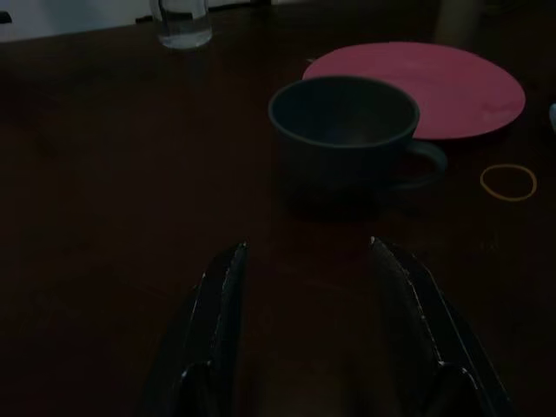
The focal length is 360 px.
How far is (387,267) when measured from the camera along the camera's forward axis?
0.094 meters

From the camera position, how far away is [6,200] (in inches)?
12.00

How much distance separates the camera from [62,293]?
0.234 m

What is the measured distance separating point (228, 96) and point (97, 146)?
0.157 meters

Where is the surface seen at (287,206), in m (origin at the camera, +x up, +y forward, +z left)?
(0.000, 0.280, -0.004)

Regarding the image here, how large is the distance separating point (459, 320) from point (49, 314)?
0.242 metres

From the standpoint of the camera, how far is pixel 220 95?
429 mm

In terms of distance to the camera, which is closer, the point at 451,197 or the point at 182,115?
the point at 451,197

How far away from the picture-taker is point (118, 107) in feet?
1.380

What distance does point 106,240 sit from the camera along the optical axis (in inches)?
10.47

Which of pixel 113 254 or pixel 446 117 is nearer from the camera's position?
pixel 113 254

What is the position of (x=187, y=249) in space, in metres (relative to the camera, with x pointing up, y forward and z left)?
(-0.032, 0.256, 0.069)

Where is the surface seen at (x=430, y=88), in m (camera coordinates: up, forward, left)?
(0.135, 0.406, -0.171)

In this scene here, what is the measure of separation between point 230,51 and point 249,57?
4.0 cm

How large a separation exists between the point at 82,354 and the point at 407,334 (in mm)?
200

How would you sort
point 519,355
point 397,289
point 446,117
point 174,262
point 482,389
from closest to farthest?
point 482,389 < point 397,289 < point 519,355 < point 174,262 < point 446,117

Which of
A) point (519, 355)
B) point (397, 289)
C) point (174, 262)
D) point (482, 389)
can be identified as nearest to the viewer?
point (482, 389)

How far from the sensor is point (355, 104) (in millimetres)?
284

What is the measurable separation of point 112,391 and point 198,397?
15.8 cm

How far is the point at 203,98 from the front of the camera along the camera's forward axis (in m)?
0.425

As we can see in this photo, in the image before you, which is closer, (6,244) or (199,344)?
(199,344)

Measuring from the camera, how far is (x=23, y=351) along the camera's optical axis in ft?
0.679

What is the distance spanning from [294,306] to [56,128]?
1.133 ft
